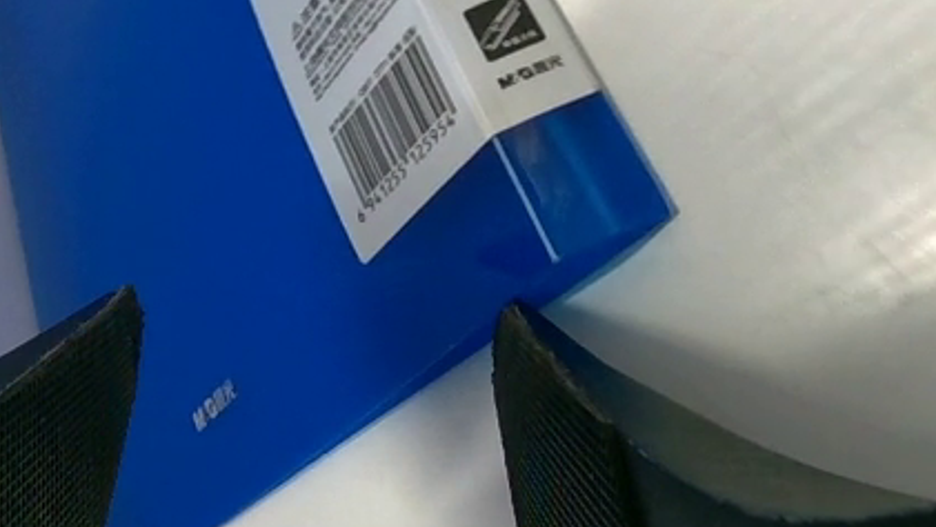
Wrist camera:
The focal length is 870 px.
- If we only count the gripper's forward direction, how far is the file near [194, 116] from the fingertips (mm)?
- The gripper's remaining advance to be level with the file near [194, 116] is 76 mm.
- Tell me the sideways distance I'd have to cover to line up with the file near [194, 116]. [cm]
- The lateral move that lines the hand up with the file near [194, 116] is 3.3 cm left.
